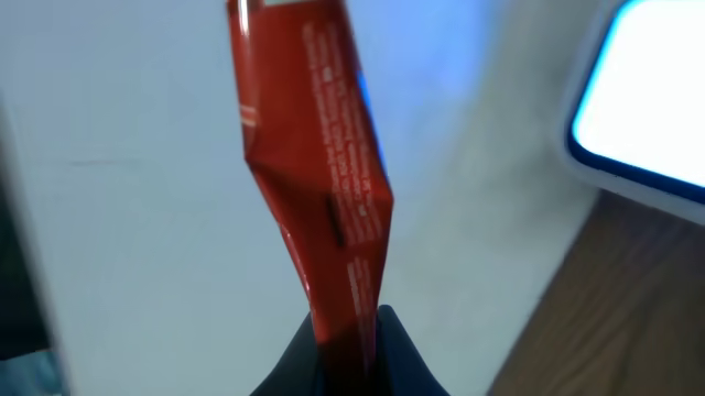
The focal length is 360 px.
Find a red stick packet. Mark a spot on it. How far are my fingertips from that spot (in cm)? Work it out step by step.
Where the fingertips would meet: pixel (351, 324), depth ≈ 9.5 cm
Red stick packet: pixel (312, 152), depth ≈ 6.0 cm
Forward = object depth − fingertip depth = 6.0 − 9.5 = -3.5 cm
Right of the fingertips ≈ -0.6 cm
Down from the fingertips ≈ -4.1 cm
Straight-line distance = √(forward² + right² + down²) = √((-3.5)² + (-0.6)² + (-4.1)²) = 5.4 cm
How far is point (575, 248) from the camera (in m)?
0.265
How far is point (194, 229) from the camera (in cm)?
22.3
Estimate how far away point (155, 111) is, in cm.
18.6
